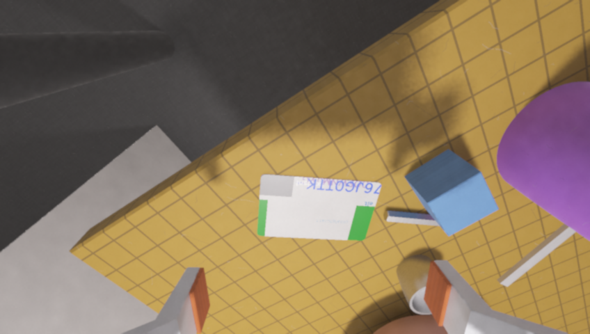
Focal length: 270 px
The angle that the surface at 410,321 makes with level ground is 49°.
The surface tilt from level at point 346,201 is 0°.
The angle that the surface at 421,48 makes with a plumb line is 90°.
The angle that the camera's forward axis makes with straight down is 27°.
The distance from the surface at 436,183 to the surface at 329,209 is 2.9 in.
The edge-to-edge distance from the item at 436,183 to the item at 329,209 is 0.7 in.
